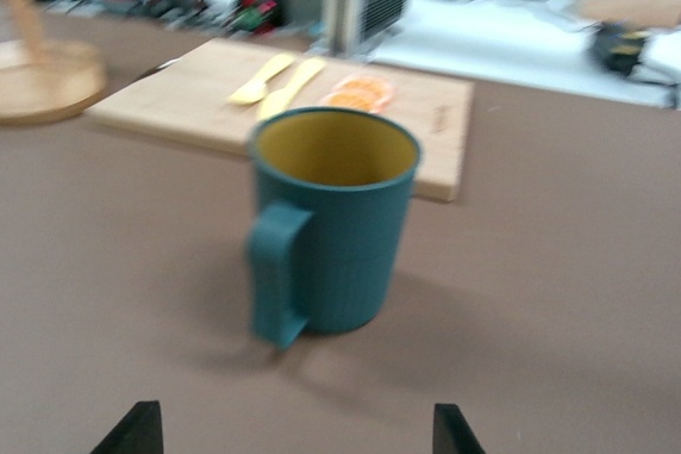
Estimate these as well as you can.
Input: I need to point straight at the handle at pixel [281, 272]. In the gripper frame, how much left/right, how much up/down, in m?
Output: 0.009 m left, then 0.052 m up.
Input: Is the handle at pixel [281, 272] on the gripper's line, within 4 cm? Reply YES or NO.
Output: NO.
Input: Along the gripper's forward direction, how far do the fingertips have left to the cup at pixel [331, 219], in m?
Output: Around 0.046 m.
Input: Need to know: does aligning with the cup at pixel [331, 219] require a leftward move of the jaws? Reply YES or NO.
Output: NO.
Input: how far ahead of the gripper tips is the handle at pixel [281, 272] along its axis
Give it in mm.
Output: Around 40 mm.
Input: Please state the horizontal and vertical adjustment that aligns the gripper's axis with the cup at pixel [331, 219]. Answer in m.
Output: 0.012 m right, then 0.074 m up.
